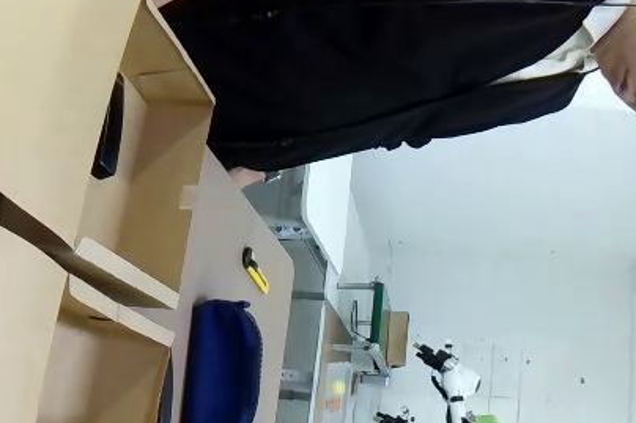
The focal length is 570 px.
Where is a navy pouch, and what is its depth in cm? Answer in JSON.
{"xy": [227, 348], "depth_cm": 82.5}
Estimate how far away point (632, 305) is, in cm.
356.6
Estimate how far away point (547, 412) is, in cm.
358.8
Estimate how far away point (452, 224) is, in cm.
369.9
